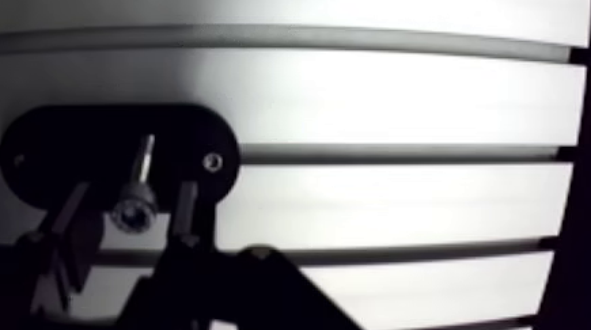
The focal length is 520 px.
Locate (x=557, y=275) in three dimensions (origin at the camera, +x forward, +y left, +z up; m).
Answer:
(0.283, -0.161, -0.066)

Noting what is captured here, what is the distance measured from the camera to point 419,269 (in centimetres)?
25.1

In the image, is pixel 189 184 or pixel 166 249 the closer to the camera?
pixel 166 249

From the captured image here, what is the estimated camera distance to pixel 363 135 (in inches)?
8.85

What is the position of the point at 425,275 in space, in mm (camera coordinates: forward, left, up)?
(253, -66, -55)

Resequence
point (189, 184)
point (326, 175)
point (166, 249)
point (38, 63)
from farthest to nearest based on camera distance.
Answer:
point (326, 175) > point (38, 63) > point (189, 184) > point (166, 249)

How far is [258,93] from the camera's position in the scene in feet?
0.701

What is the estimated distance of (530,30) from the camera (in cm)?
22.1

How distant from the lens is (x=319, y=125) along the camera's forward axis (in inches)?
8.71

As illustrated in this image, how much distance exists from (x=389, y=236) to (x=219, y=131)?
9.5 centimetres

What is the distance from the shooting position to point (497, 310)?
26.6 cm

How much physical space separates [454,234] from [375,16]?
0.364 feet

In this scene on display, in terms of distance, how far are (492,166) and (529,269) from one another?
69 mm

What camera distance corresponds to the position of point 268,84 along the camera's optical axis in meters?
0.213

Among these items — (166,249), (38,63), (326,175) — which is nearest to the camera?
(166,249)

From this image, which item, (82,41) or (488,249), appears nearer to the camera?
(82,41)

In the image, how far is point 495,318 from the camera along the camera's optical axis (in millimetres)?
268

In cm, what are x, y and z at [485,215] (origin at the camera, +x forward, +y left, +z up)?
(24.6, -9.5, -2.5)

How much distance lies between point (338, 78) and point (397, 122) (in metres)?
0.033

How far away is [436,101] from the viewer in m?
0.225

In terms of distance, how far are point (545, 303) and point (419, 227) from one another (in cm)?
12.4

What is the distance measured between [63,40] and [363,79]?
0.425 ft

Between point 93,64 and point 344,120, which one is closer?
point 93,64
